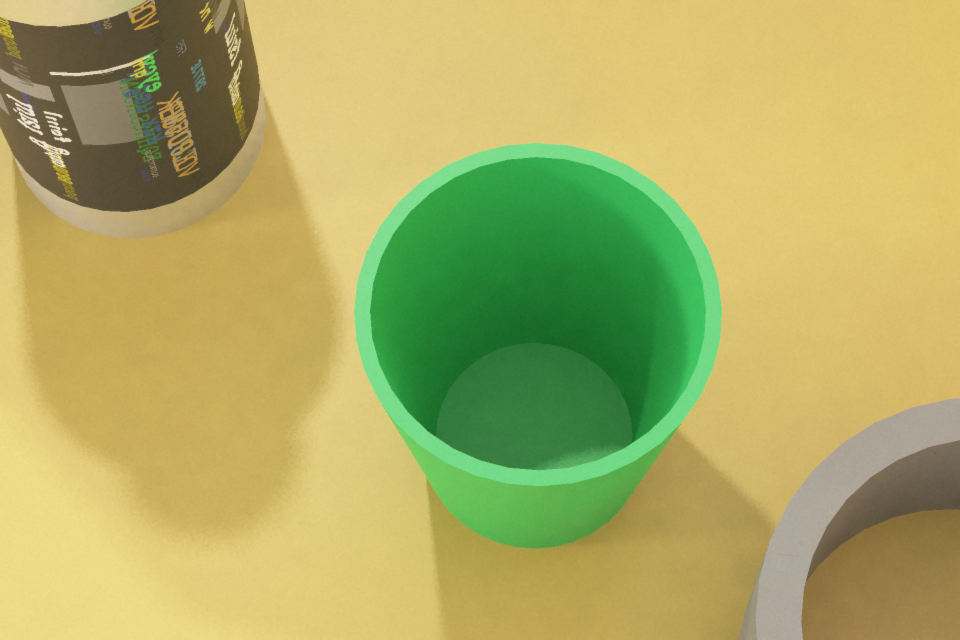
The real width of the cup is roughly 2.7 inches.
